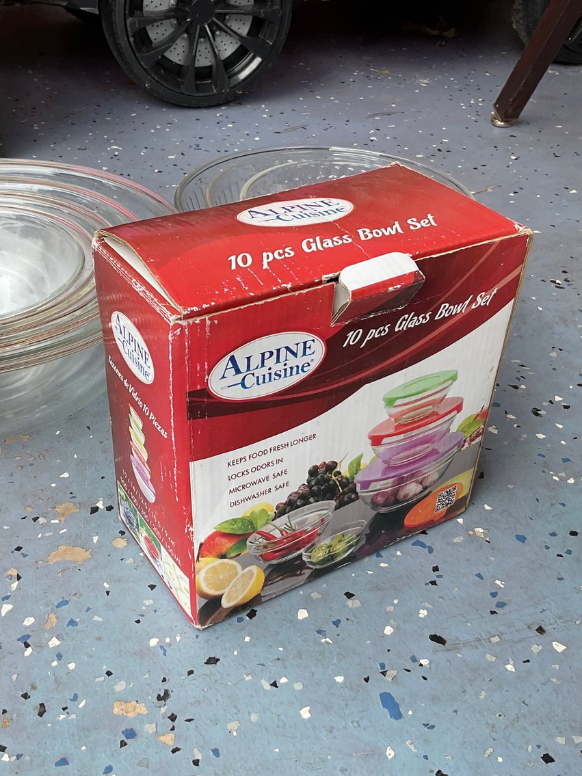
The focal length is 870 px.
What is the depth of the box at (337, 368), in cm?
45.5
